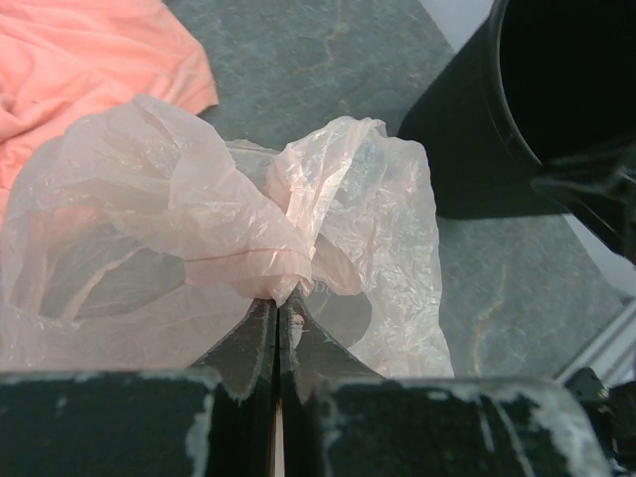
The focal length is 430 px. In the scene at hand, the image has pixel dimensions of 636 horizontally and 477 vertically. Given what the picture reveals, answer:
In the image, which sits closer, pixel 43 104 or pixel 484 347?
pixel 43 104

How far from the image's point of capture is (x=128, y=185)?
0.507ft

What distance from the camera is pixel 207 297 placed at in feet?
0.548

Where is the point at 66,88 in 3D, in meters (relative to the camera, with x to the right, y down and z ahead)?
(-0.250, -0.149, 0.406)

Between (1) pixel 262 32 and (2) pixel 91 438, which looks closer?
(2) pixel 91 438

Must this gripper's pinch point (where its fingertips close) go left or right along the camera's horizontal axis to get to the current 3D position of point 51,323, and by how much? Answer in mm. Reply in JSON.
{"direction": "left", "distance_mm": 96}

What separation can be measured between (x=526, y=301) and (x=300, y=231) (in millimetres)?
563

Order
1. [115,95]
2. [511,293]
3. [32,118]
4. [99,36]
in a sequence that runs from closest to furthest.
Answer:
[32,118] → [115,95] → [99,36] → [511,293]

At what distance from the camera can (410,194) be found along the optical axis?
0.692ft

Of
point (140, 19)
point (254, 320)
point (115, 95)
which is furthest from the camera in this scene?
point (140, 19)

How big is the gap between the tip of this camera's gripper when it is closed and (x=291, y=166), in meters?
0.045

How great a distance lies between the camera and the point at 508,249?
64.0 cm

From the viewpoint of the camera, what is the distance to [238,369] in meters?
0.078

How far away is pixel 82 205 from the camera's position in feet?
0.518

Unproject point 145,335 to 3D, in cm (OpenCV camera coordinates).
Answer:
(-7.0, 3.9, 17.0)

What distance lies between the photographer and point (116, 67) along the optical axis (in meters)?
0.450

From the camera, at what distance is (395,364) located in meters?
0.197

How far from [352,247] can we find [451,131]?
279 millimetres

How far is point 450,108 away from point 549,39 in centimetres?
12.6

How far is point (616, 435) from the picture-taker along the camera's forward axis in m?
0.467

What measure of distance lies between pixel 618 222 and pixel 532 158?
7.8 centimetres

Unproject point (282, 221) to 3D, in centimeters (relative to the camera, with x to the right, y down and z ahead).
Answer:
(-1.2, -0.6, 14.1)

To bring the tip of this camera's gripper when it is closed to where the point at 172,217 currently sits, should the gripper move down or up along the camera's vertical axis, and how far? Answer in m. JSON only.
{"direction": "up", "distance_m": 0.027}

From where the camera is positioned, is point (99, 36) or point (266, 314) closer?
point (266, 314)

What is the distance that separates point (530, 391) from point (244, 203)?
0.384ft

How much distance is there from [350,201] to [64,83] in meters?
0.371

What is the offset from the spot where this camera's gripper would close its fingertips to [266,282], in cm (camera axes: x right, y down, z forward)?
(-0.3, -0.5, -1.5)
